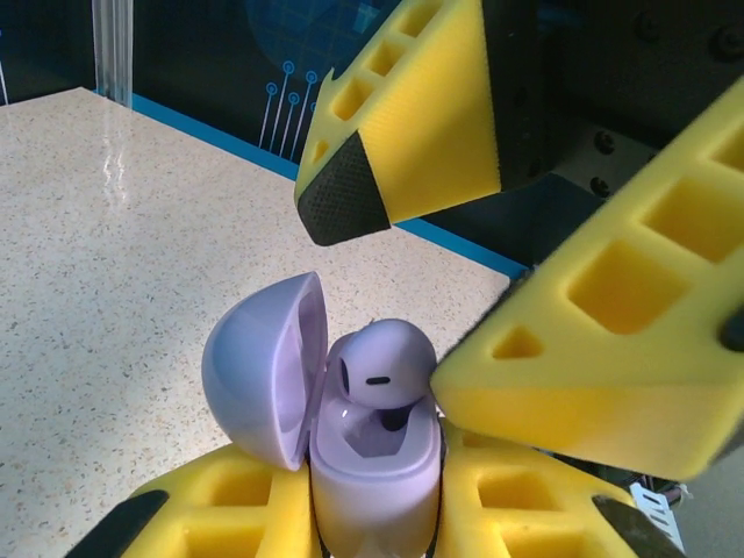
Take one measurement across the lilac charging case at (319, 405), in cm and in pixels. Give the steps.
Real size ≈ 4.6 cm
Endpoints: (233, 308), (432, 532)
Size in pixels = √((432 − 233)² + (532 − 308)²) = 300 px
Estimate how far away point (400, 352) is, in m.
0.075
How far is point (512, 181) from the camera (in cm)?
13.3
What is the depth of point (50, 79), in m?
0.627
